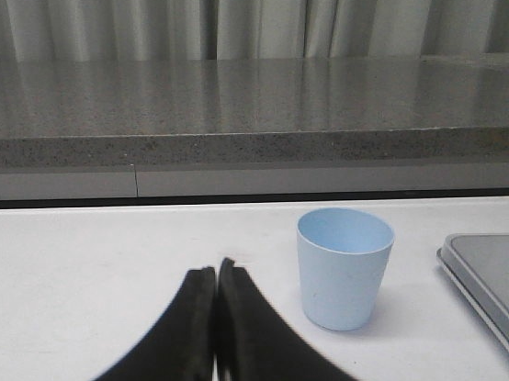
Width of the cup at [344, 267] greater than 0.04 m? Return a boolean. true
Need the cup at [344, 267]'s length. about 0.103 m
